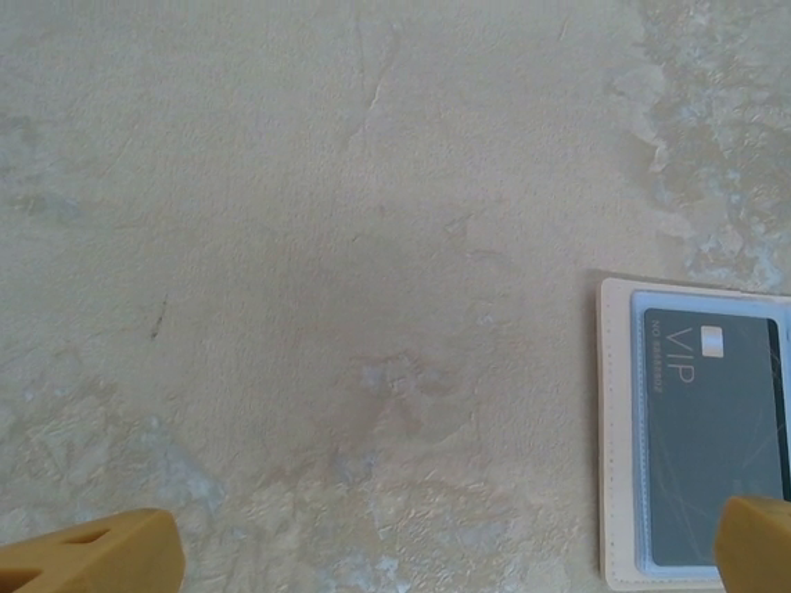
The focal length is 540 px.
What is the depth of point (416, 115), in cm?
20.6
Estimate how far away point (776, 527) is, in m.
0.08
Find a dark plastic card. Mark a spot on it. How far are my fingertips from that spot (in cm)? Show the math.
Where the fingertips would meet: at (442, 526), depth ≈ 9.4 cm
Dark plastic card: at (715, 444), depth ≈ 18.9 cm
Ahead = object depth - fingertip depth = 18.9 - 9.4 = 9.5 cm
Right of the fingertips ≈ 9.7 cm
Down from the fingertips ≈ 0.6 cm
Total distance = sqrt(ahead^2 + right^2 + down^2) = sqrt(9.5^2 + 9.7^2 + 0.6^2) = 13.6 cm
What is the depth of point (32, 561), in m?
0.07
